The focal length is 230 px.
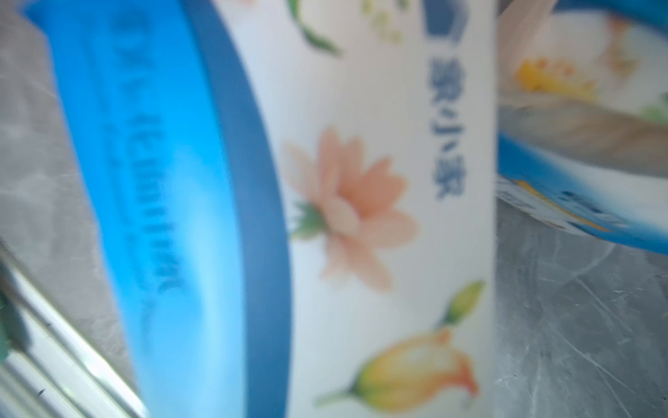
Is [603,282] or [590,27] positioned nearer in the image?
[590,27]

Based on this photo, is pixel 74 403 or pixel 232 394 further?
pixel 74 403

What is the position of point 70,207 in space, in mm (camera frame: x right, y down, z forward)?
(-198, 2, 180)

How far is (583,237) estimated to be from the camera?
0.590 feet

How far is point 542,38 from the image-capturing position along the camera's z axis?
80mm

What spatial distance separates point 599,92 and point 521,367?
0.203 m

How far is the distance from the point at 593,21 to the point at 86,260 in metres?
0.313

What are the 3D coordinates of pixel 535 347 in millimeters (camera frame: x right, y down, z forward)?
(167, 107, 188)

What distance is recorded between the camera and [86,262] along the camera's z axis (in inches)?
7.23

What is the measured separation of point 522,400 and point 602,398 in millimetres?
65

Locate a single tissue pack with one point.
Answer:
(343, 217)

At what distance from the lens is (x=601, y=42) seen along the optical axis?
0.258 ft

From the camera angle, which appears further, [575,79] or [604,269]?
[604,269]

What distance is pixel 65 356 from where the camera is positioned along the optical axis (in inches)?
7.53

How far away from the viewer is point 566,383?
19.0cm

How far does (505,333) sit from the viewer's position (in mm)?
187

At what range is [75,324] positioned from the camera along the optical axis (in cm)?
18.8

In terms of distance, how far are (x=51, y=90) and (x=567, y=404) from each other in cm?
46.4
